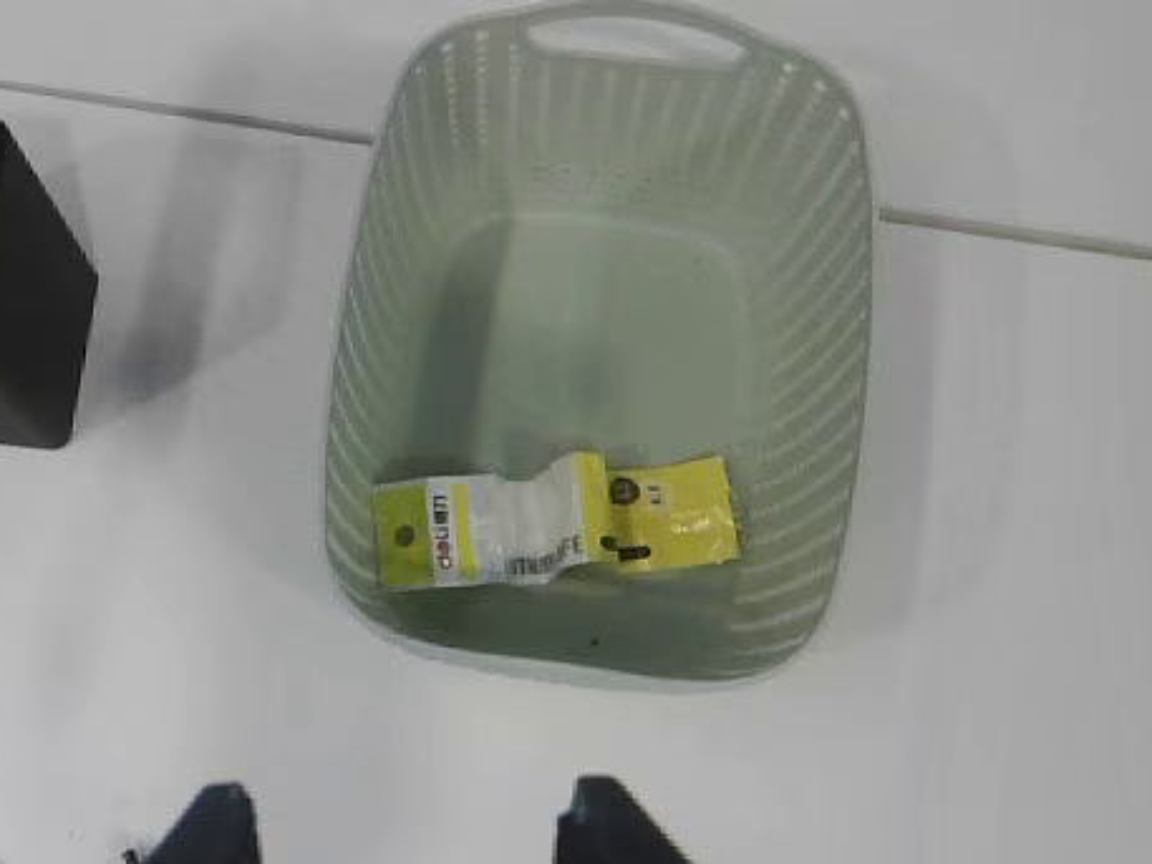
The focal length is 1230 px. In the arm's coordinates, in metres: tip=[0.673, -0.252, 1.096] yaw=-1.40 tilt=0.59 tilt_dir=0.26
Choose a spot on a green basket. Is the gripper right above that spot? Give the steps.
Green basket: at (613, 258)
Going straight down, the gripper lands at: (437, 770)
Gap right in the picture ≈ 0.069 m
Gap up in the picture ≈ 0.190 m
Picture right, in the arm's axes = (cos(yaw), sin(yaw)) = (cos(-1.40), sin(-1.40)) = (0.170, -0.985)
Picture up, in the arm's axes = (-sin(yaw), cos(yaw)) = (0.985, 0.170)
Move = gap right × picture right + gap up × picture up = 0.069 × (0.170, -0.985) + 0.190 × (0.985, 0.170) = (0.199, -0.036) m
Goal = tip + move = (0.673, -0.252) + (0.199, -0.036) = (0.872, -0.288) m
Length of the move = √(0.199² + (-0.036)²) = 0.202 m
Lined up (within 0.02 m)? 0.202 ≥ 0.02, so no
